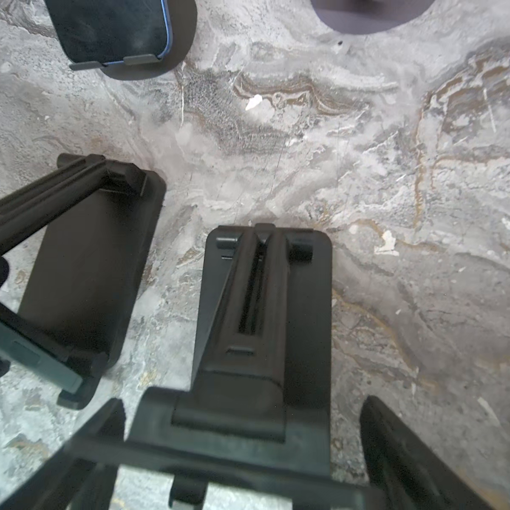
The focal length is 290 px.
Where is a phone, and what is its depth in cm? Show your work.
Location: (110, 32)
Opposite edges: (57, 35), (172, 35)
Span in the image = 172 − 57 = 115 px
Actual span ≈ 7.2 cm
Distance = focal length × actual span ÷ span in the image = 290 × 7.2 ÷ 115 = 18.2 cm
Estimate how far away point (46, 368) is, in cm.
12.3
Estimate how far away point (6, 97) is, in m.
0.23
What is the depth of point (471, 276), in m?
0.15
